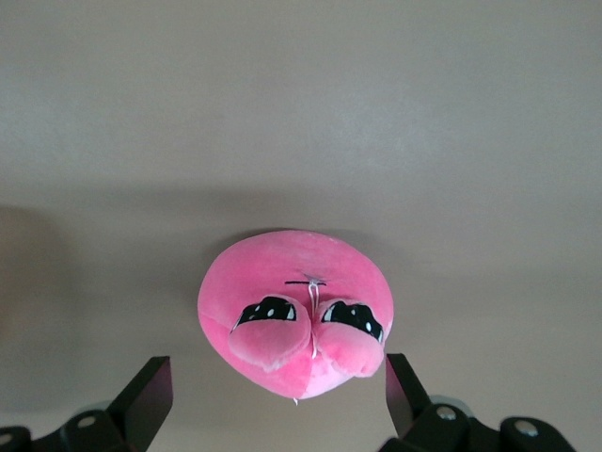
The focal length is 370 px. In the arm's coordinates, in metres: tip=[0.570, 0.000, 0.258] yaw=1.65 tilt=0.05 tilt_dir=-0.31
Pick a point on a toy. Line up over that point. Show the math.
Toy: at (295, 306)
Spot straight below the gripper: (291, 271)
Error right in the image ≈ 0.004 m
Error up in the image ≈ -0.013 m
Image right, in the arm's axes = (cos(yaw), sin(yaw)) = (cos(1.65), sin(1.65)) = (-0.079, 0.997)
Image up, in the arm's axes = (-sin(yaw), cos(yaw)) = (-0.997, -0.079)
Move = error right × image right + error up × image up = 0.004 × (-0.079, 0.997) + (-0.013) × (-0.997, -0.079) = (0.013, 0.005) m
Goal = tip + move = (0.570, 0.000) + (0.013, 0.005) = (0.583, 0.005) m
Distance to move = √(0.013² + 0.005²) = 0.014 m
Lined up before the move (within 0.02 m)? 0.014 < 0.02, so yes
